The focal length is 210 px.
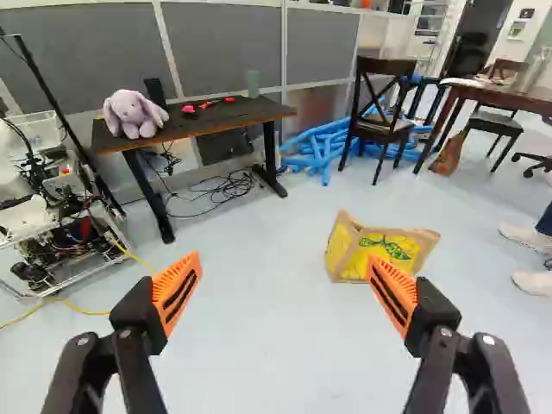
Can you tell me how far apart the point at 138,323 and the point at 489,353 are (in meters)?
0.17

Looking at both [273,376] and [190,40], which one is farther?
[190,40]

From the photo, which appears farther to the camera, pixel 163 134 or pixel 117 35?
pixel 117 35

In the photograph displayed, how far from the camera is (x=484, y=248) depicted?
50.51 inches

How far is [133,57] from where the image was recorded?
1225mm

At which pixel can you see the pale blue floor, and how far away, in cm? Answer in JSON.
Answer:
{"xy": [267, 344], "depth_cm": 88.5}

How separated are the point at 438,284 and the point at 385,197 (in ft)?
2.59

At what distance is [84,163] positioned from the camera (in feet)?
3.41

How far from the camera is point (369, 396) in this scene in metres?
0.76

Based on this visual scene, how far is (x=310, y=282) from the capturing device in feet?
3.66

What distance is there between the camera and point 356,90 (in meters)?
1.55

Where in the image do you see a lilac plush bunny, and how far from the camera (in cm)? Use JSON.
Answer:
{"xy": [134, 115], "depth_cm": 88.8}

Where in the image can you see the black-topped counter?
(233, 118)

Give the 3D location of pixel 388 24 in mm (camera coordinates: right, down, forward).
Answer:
(1100, -2003, 2112)

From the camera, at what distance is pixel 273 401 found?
2.432 feet

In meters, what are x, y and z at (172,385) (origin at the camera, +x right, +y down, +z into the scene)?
(-0.424, 0.653, 0.772)

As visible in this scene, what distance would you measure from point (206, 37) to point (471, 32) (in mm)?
7489

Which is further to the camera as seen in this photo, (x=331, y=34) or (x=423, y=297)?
(x=331, y=34)

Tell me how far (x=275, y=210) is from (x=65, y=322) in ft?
4.16

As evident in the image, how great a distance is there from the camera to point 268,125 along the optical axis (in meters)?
1.47

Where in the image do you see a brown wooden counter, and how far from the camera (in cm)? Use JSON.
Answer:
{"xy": [495, 92], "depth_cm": 126.6}
